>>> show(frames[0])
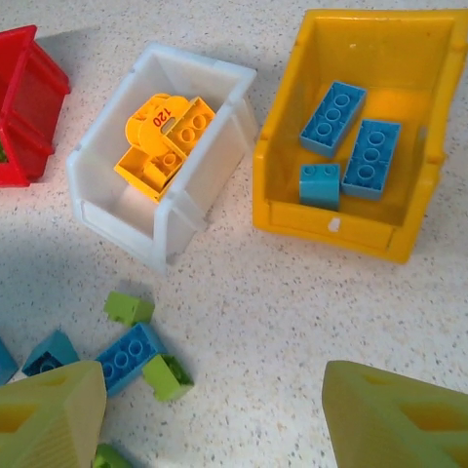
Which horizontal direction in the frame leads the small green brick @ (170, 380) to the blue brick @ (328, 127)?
Right.
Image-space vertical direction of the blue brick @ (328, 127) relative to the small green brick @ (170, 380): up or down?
Up.
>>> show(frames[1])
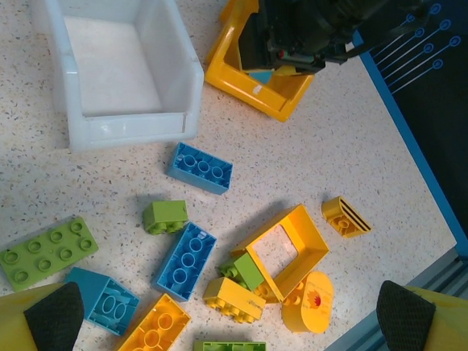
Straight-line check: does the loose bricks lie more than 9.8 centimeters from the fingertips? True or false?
True.
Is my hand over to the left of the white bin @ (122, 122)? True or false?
False.
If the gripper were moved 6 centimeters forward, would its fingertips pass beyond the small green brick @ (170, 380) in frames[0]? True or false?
False.
